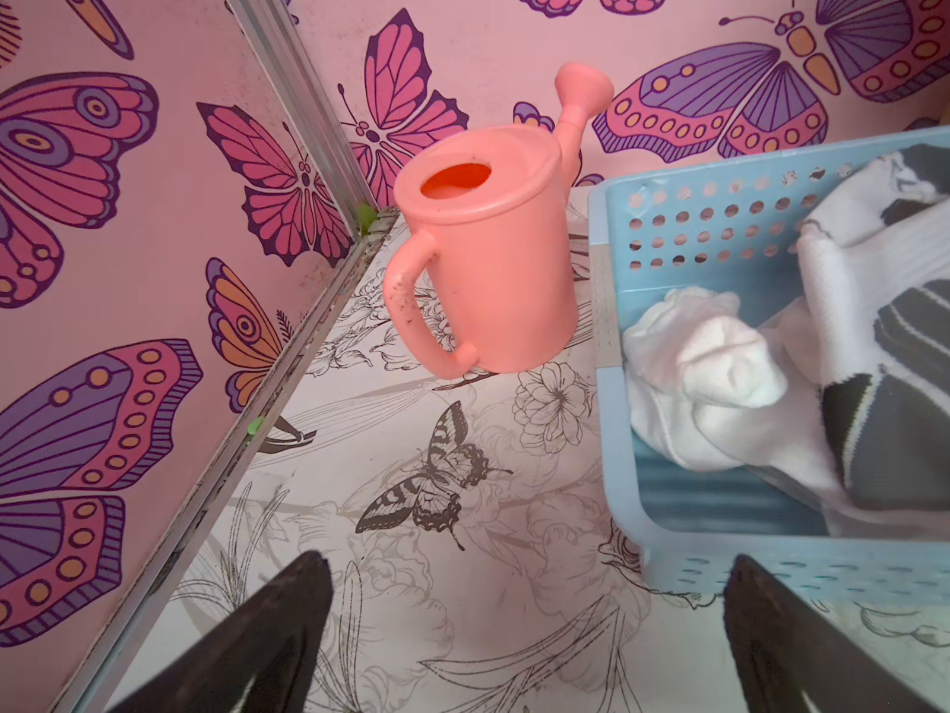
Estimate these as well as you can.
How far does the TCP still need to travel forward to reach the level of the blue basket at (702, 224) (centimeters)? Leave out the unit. 20.6
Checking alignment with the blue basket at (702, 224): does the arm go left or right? right
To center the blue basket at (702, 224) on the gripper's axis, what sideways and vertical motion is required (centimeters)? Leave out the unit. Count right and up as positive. (11.6, 3.8)
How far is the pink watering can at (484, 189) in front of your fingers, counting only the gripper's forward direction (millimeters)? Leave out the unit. 150
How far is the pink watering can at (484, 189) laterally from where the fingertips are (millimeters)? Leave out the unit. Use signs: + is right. -21
